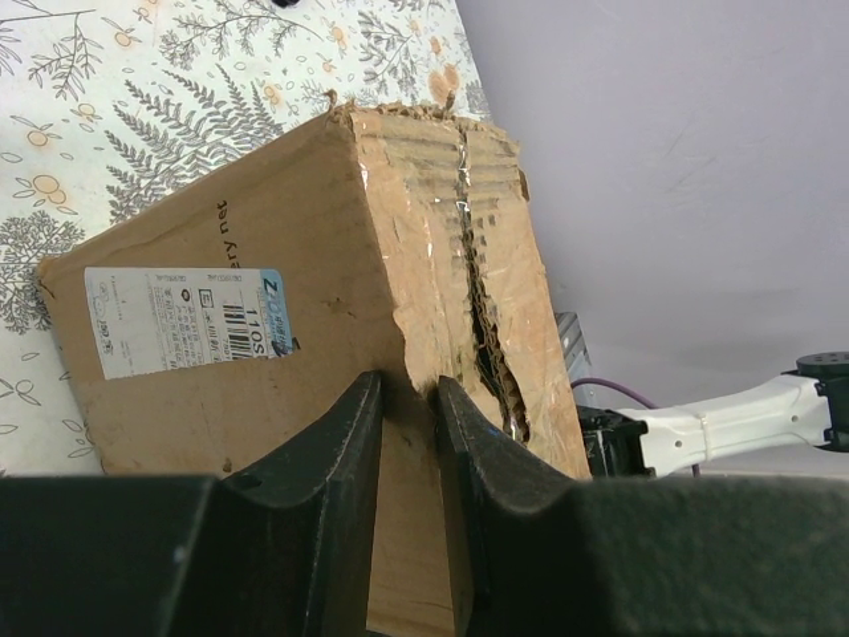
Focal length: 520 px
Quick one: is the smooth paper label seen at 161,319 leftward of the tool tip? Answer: yes
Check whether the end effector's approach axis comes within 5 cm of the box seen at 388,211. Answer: yes
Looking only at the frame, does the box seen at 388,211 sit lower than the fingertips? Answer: no
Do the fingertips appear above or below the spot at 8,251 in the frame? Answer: below
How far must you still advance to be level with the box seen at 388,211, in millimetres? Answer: about 29 mm
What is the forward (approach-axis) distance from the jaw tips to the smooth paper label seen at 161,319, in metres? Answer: about 0.045 m
